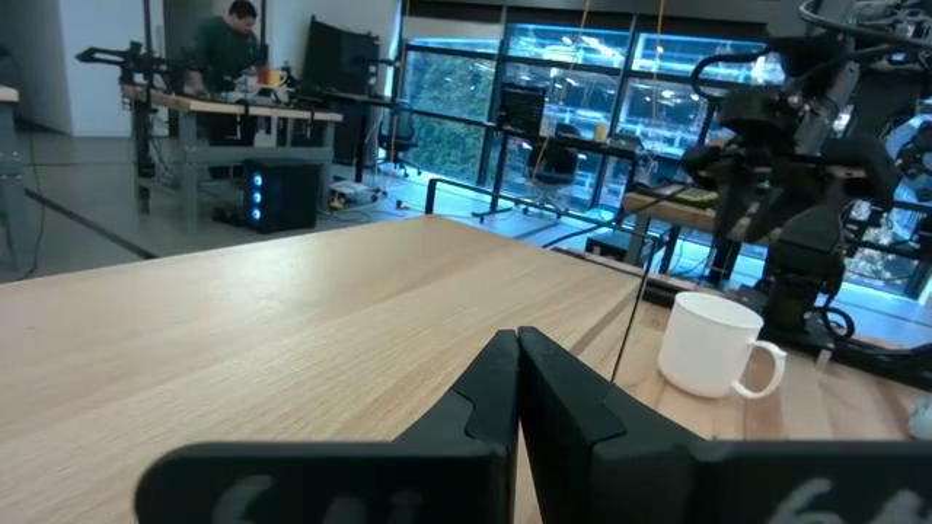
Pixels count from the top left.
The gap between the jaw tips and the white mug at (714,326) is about 43.0 centimeters.
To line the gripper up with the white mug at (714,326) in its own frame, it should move 23.2 centimeters to the right and 16.1 centimeters down.
